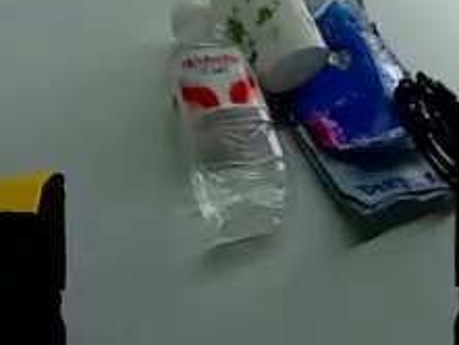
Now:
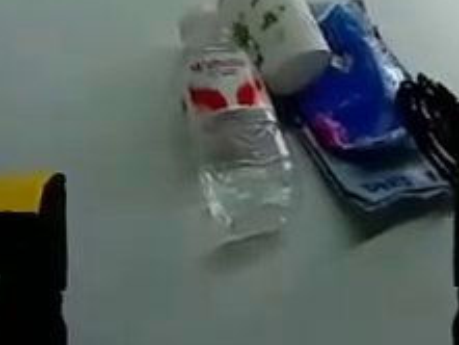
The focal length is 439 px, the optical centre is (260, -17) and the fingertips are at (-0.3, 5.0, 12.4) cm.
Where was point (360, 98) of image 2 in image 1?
[357, 97]
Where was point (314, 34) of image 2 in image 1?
[310, 30]
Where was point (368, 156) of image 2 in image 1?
[365, 157]
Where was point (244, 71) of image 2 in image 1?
[237, 68]
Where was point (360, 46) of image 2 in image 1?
[358, 43]
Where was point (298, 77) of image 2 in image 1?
[293, 75]
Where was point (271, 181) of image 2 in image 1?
[264, 182]
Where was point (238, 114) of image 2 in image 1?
[230, 113]
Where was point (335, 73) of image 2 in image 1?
[332, 71]
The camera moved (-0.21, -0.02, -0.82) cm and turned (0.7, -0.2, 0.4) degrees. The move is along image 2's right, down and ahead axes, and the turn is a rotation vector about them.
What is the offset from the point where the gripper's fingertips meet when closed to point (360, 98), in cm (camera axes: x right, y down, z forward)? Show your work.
Same point in image 1: (357, 97)
Lens distortion: small
With the camera's turn undone = (357, 97) rotated by (-0.7, 0.2, -0.4) degrees = (360, 102)
Disparity in y = 102 − 98 = 4 px, too small to triangulate
Depth ≈ 32.5 cm
Right of the camera ≈ 7.7 cm
Down from the camera ≈ 8.9 cm
Offset = (right, down, depth) − fingertips = (7.7, 8.9, 32.5) − (-0.3, 5.0, 12.4) = (8.0, 3.9, 20.1) cm
Between the fingers? no
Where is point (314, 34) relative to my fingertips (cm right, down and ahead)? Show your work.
Same point in image 1: (310, 30)
Lens distortion: small
With the camera's turn undone = (310, 30) rotated by (-0.7, 0.2, -0.4) degrees = (312, 35)
Disparity in x = 312 − 314 = -2 px, too small to triangulate
Depth ≈ 30.8 cm
Right of the camera = (x − centre x) × depth / focal length = (314 − 260) × 30.8 / 439 = 3.8 cm
Down from the camera = (y − centre y) × depth / focal length = (34 − (-17)) × 30.8 / 439 = 3.6 cm
Offset = (right, down, depth) − fingertips = (3.8, 3.6, 30.8) − (-0.3, 5.0, 12.4) = (4.1, -1.4, 18.4) cm
Between the fingers? no
